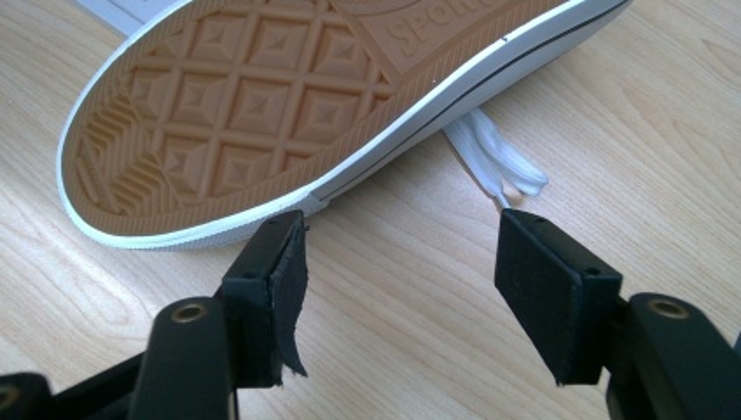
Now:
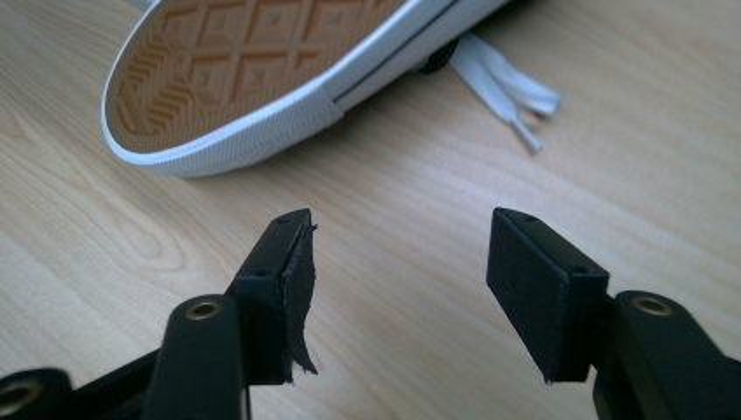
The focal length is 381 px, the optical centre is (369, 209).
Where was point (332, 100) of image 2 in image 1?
[319, 200]
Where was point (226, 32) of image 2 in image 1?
[204, 109]
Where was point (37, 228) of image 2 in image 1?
out of view
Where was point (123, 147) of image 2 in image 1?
[84, 220]
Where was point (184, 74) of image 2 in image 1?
[155, 151]
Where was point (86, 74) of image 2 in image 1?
[33, 99]
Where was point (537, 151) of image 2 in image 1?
hidden
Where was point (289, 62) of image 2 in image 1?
[275, 161]
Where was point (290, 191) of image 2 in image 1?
hidden
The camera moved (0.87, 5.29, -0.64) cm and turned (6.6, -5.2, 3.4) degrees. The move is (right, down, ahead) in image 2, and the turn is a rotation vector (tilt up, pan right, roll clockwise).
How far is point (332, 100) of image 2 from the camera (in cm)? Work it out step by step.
Match in image 1: (319, 200)
Lens distortion: small
Corrected for the turn = (319, 200) rotated by (-6.6, 5.2, -3.4) degrees = (355, 246)
Disparity in y = 246 − 100 = 146 px
Pixels from centre = 246 − 209 = 37 px
Depth = (focal length × move down − pixels from centre × move ahead) / disparity = (381 × 5.29 − 37 × (-0.64)) / 146 = (2015.49 − (-23.68)) / 146 = 2039.17 / 146 = 14.0 cm
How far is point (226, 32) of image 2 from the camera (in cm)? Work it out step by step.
Match in image 1: (204, 109)
Lens distortion: small
Corrected for the turn = (204, 109) rotated by (-6.6, 5.2, -3.4) degrees = (243, 166)
Disparity in y = 166 − 32 = 134 px
Pixels from centre = 166 − 209 = -43 px
Depth = (focal length × move down − pixels from centre × move ahead) / disparity = (381 × 5.29 − (-43) × (-0.64)) / 134 = (2015.49 − 27.52) / 134 = 1987.97 / 134 = 14.8 cm
